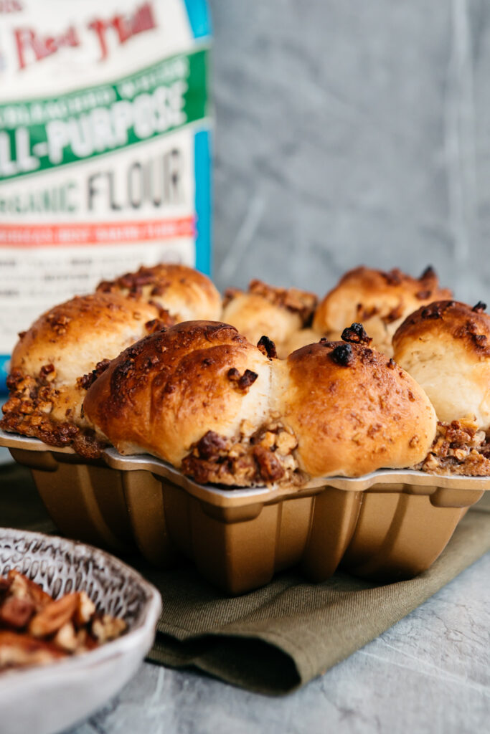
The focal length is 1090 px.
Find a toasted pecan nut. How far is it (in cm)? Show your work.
Position in the image: (54, 616)
Opposite edges: (31, 634), (79, 595)
Apparent size = √((79 - 31)² + (634 - 595)²) = 62 px
Real size ≈ 2.7 cm
Depth = focal length × real size / apparent size = 1090 × 2.7 / 62 = 47.5 cm
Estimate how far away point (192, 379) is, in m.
0.55
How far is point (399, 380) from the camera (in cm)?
56.1
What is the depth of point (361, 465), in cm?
54.1
